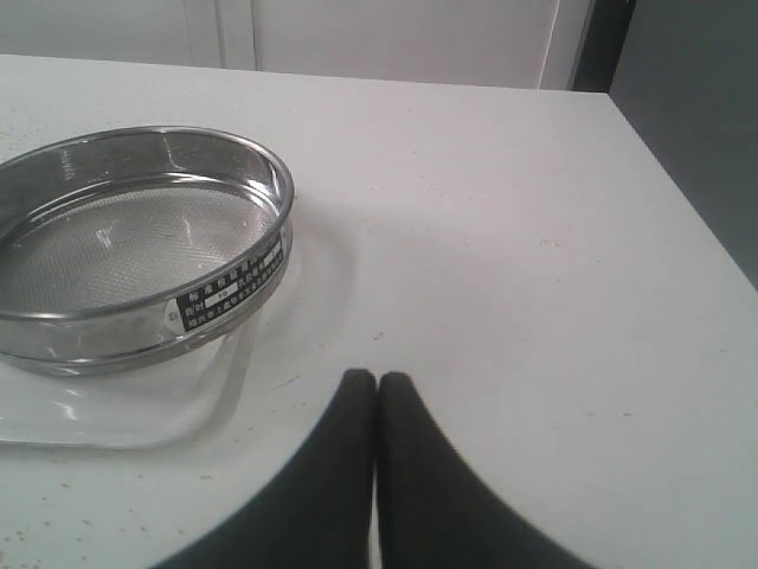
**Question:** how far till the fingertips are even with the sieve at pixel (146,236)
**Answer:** 29 cm

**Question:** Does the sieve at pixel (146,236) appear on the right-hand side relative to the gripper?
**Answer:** no

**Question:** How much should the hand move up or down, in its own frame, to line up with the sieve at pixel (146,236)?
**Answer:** down by 6 cm

